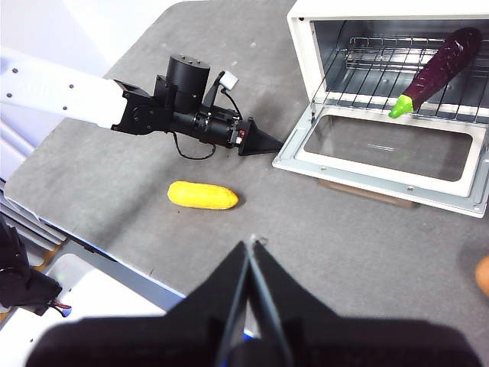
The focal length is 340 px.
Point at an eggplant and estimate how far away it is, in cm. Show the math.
Location: (461, 46)
Opposite edges: (404, 113), (476, 29)
Size in the image = sqrt((476 - 404)^2 + (113 - 29)^2) = 111 px
True size ≈ 14.4 cm
Distance = focal length * true size / size in the image = 340 * 14.4 / 111 = 44.1 cm
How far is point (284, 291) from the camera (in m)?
0.09
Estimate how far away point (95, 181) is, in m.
0.73
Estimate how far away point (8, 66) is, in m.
0.37
